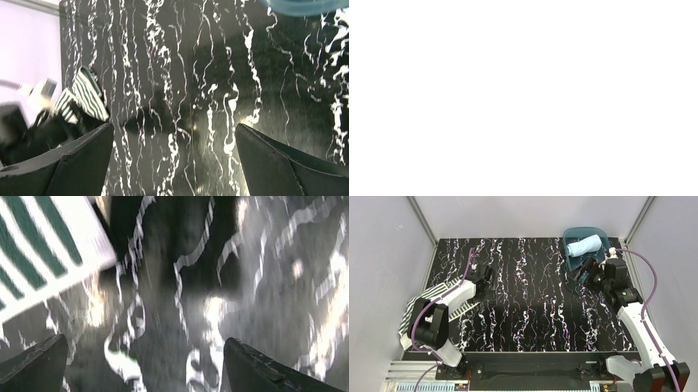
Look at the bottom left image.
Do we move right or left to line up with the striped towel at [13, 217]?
left
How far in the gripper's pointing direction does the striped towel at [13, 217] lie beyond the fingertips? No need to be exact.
roughly 0.06 m
